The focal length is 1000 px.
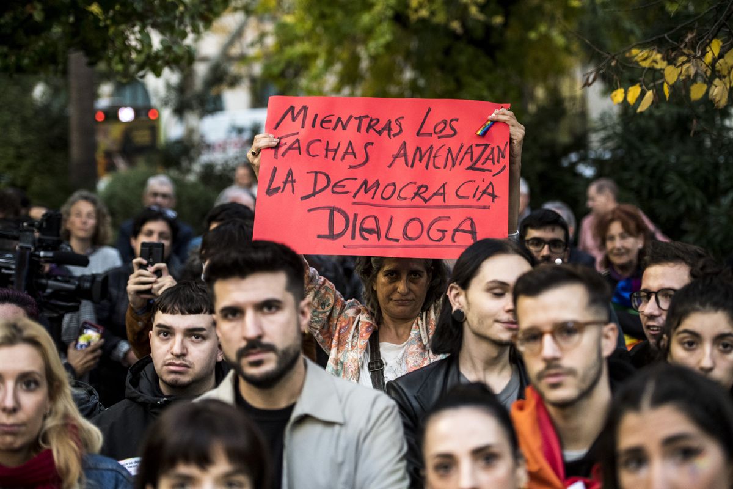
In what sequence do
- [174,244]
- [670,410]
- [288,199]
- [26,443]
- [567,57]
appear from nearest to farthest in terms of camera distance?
[670,410] < [26,443] < [288,199] < [174,244] < [567,57]

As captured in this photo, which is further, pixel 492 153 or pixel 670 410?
pixel 492 153

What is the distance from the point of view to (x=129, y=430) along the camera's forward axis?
180 inches

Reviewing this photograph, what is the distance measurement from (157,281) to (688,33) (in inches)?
128

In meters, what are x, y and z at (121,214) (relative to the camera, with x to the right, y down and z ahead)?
(-3.60, -0.45, 14.69)

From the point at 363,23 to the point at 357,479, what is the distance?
11509mm

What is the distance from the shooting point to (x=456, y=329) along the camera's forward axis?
447 cm

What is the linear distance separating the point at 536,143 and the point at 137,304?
9494 mm

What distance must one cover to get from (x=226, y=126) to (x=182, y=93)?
4.79ft

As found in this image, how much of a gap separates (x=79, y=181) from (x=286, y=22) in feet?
14.2

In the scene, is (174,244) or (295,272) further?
(174,244)

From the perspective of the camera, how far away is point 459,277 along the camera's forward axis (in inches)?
174

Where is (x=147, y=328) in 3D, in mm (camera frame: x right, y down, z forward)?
(-1278, 490, 5820)

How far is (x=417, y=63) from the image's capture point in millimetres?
14781

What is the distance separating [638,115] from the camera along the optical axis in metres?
12.4

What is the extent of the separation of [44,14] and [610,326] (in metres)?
5.55

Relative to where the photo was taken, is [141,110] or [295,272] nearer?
[295,272]

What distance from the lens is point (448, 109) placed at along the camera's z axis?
5.14 meters

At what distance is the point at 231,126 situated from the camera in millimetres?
19359

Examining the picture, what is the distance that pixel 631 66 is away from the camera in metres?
5.34

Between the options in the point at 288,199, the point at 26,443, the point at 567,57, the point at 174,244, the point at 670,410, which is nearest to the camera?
the point at 670,410

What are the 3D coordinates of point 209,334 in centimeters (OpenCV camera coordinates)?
(-78, 44, 494)

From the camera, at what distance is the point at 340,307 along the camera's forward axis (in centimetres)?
502
